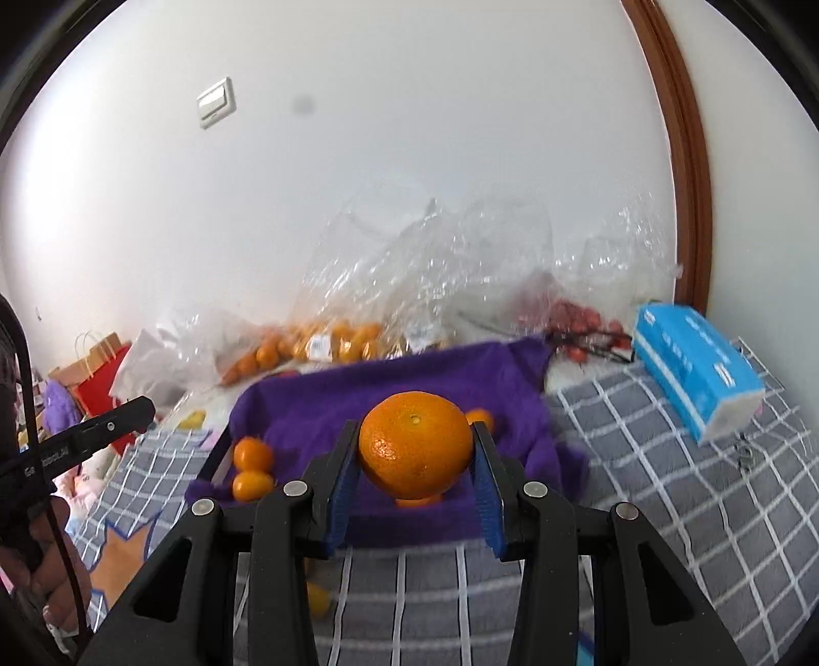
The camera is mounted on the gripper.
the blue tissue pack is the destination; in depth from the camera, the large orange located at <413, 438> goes farther
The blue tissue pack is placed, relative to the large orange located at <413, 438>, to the right in this shot.
